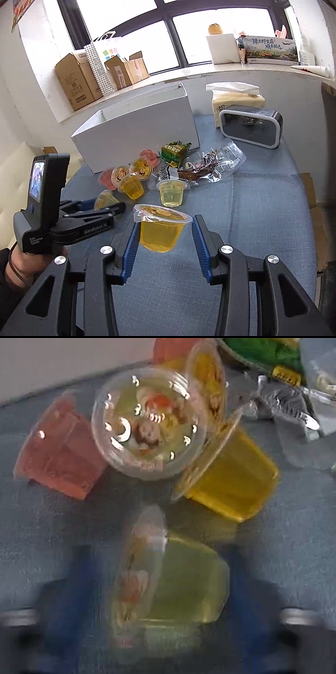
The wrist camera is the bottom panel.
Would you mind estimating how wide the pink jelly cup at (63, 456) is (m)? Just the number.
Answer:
0.034
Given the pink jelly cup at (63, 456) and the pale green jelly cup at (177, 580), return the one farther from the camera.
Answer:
pink jelly cup
